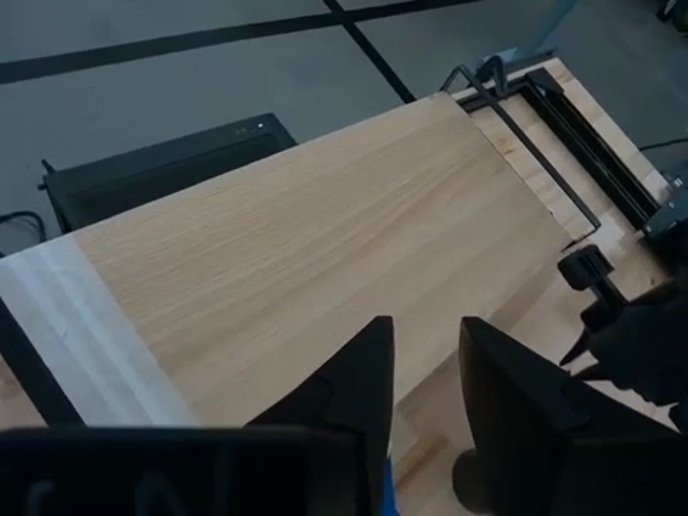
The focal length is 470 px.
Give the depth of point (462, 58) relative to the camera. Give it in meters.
2.365
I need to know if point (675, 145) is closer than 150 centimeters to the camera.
No.
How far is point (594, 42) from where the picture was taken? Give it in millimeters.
2882
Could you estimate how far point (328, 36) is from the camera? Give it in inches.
82.0
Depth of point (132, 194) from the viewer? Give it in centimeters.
84.7
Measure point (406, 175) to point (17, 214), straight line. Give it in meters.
1.293
